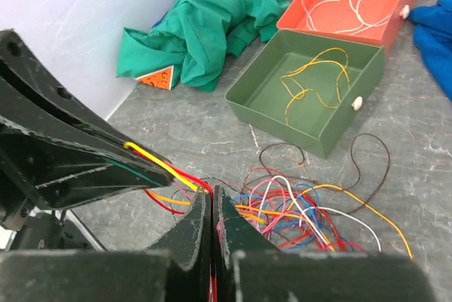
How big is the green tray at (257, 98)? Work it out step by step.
Real size ≈ 19.3 cm
Edge pixels: (271, 133), (335, 39)
Apparent size = √((335 − 271)² + (133 − 39)²) = 114 px
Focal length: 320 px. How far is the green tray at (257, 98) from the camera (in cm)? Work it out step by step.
Depth = focal length × real size ÷ apparent size = 320 × 19.3 ÷ 114 = 54.2 cm
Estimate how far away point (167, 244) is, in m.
0.081
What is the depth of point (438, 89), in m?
0.467
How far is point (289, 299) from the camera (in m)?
0.030
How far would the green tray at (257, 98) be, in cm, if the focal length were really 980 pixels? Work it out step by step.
Depth = focal length × real size ÷ apparent size = 980 × 19.3 ÷ 114 = 165.9 cm
